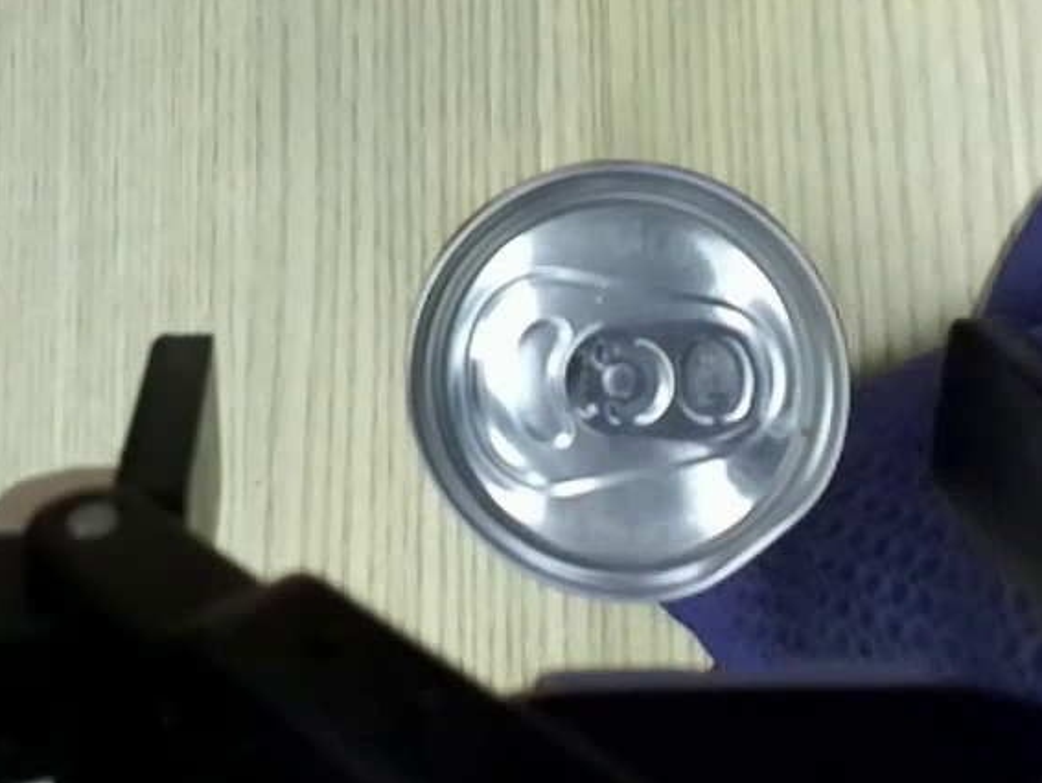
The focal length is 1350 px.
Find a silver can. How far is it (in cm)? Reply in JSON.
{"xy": [630, 343], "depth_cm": 18.4}
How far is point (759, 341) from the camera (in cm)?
18.1
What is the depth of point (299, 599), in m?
0.098
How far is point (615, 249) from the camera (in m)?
0.185
